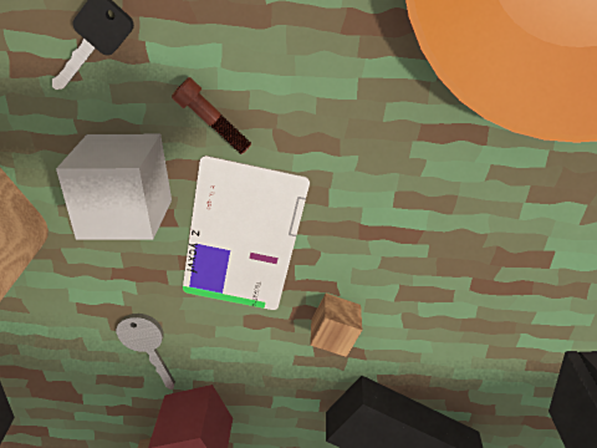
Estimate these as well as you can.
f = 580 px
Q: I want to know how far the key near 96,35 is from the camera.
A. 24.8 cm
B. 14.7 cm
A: A
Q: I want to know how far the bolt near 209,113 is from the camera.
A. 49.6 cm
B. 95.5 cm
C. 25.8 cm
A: C
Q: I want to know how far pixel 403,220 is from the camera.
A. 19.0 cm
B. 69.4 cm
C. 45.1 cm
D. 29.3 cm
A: D
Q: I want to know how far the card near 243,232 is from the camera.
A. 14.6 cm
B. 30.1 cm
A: B
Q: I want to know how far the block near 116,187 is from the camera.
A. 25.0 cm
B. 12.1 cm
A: A
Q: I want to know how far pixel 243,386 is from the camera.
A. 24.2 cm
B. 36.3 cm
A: B
